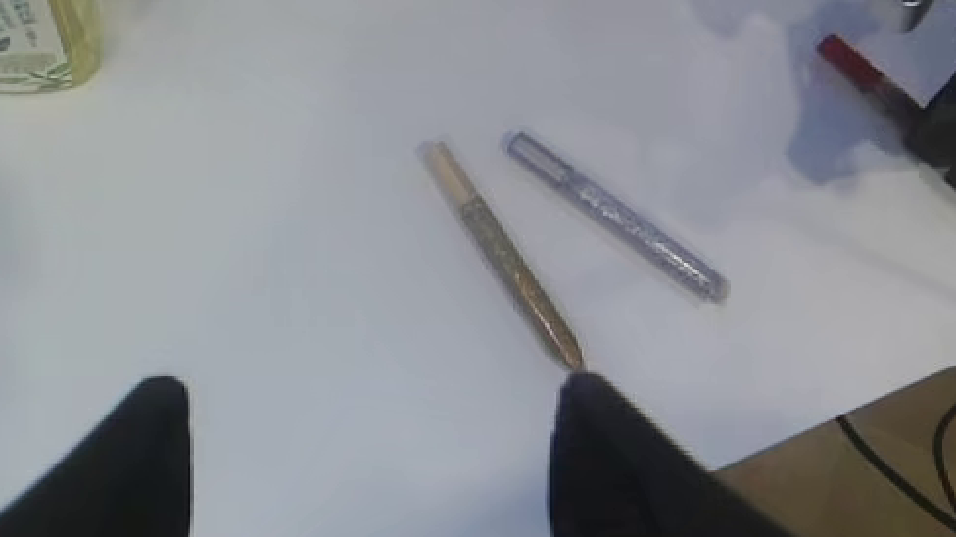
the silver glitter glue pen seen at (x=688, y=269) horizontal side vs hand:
right
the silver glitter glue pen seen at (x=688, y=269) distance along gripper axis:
12.8 inches
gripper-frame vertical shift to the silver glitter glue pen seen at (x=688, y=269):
down 5.2 inches
